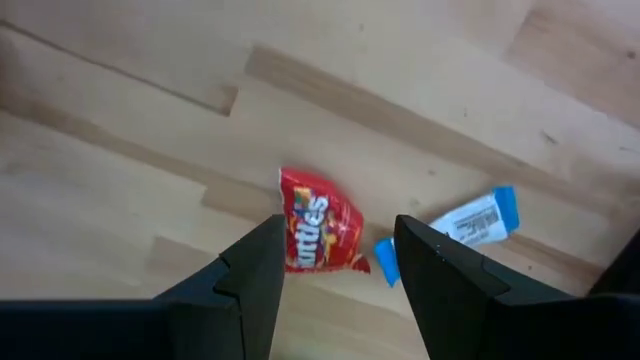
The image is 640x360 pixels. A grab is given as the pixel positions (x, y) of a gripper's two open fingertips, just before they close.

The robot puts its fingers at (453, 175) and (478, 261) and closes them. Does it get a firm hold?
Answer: Yes

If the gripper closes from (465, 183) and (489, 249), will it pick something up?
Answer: Yes

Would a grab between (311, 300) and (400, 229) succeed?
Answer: No

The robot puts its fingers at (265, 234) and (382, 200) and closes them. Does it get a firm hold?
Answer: Yes

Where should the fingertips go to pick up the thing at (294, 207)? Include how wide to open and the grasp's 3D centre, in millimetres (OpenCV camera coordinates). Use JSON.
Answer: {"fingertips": [[273, 228], [378, 215]], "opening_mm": 64, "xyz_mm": [4, 27, 199]}

